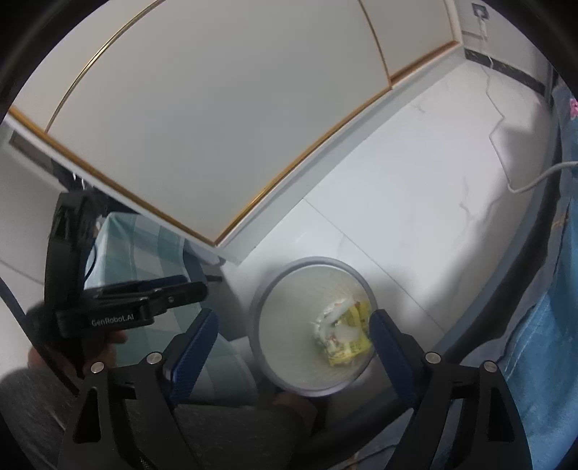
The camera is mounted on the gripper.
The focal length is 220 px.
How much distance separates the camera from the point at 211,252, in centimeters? About 66.4 cm.
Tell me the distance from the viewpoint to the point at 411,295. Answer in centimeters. About 44.2 cm.
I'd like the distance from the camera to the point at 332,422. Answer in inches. About 15.5 in.
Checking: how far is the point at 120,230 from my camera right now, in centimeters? About 38.4 cm.
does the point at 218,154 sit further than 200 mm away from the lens Yes.
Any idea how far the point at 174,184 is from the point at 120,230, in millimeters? About 166 mm.
